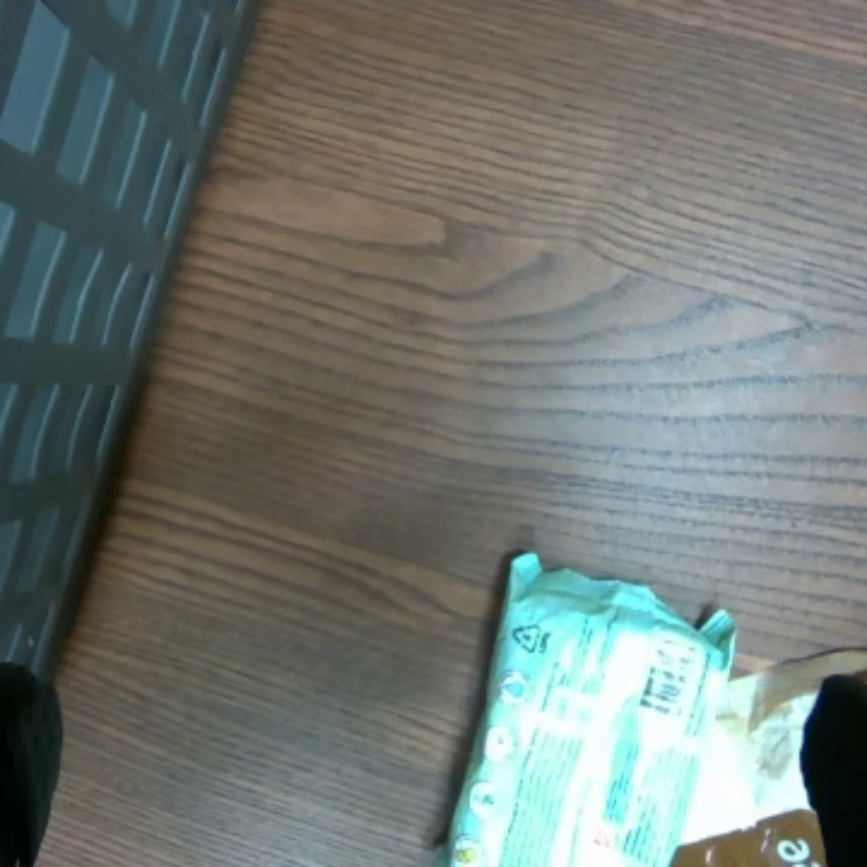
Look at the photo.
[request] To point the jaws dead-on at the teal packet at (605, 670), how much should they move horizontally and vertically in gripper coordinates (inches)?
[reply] 2.4 in right, 4.4 in down
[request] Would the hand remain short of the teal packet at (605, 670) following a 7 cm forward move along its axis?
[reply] yes
